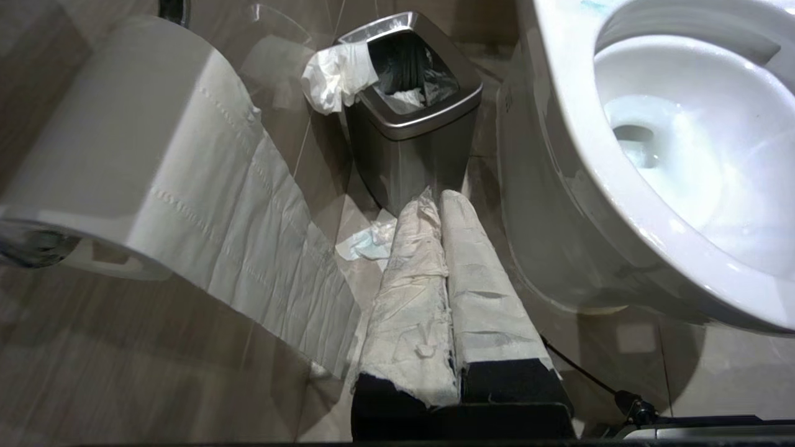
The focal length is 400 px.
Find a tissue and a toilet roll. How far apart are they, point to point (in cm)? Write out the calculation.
Tissue: pixel (338, 75), depth ≈ 60.8 cm
Toilet roll: pixel (153, 174), depth ≈ 16.0 cm
Difference in the image plane ≈ 21.6 cm
Depth difference = 60.8 - 16.0 = 44.8 cm
Distance = √(difference in the image plane² + depth difference²) = √(21.6² + 44.8²) = 49.7 cm
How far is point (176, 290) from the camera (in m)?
0.325
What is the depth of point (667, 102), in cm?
59.9
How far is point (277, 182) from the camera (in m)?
0.269
